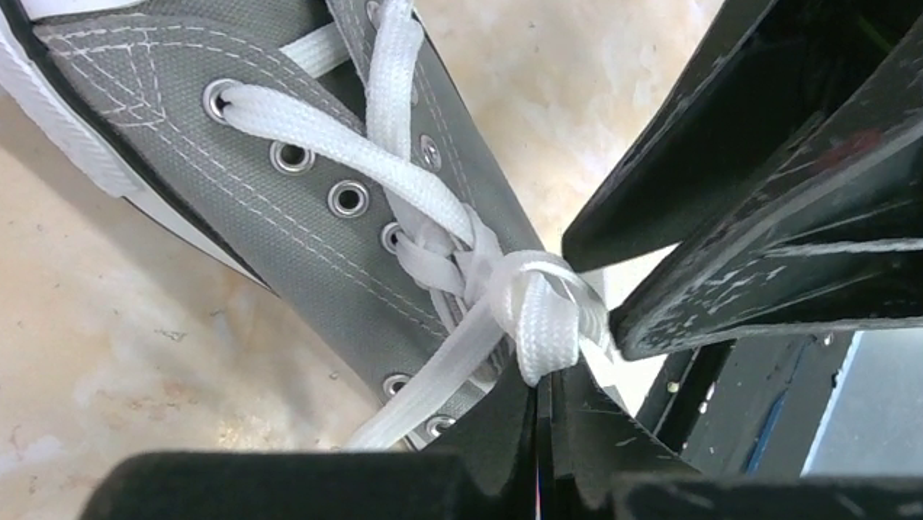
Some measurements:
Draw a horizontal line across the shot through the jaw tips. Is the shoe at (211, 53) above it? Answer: Yes.
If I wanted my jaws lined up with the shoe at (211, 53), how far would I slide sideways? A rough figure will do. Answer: Looks like 7 cm left.
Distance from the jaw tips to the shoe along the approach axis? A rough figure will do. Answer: Roughly 3 cm.
